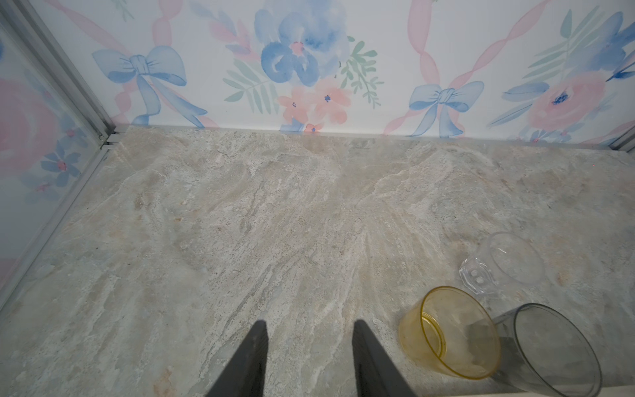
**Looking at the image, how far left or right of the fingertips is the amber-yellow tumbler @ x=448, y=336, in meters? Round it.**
Right by 0.17 meters

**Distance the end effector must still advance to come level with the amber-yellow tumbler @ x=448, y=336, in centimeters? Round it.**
11 centimeters

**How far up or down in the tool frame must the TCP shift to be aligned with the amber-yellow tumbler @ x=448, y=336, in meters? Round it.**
Down by 0.17 meters

